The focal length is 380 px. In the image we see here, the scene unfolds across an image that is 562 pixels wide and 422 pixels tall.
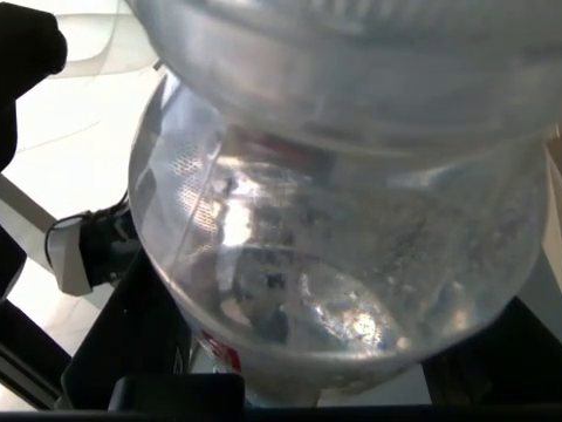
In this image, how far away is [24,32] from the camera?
14.3 cm

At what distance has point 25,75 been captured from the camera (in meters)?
0.15

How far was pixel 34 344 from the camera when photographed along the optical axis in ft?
0.82

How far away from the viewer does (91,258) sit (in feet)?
2.07

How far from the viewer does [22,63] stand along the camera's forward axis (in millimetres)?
143

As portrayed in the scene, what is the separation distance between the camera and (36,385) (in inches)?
10.09
